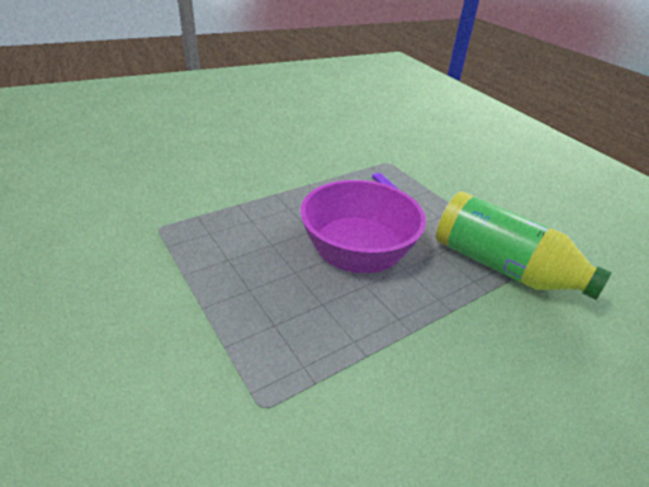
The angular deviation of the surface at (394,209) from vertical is 22°.
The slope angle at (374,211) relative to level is 65°.
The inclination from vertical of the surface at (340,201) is 22°.
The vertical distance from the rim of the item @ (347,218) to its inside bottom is 0.040 m.
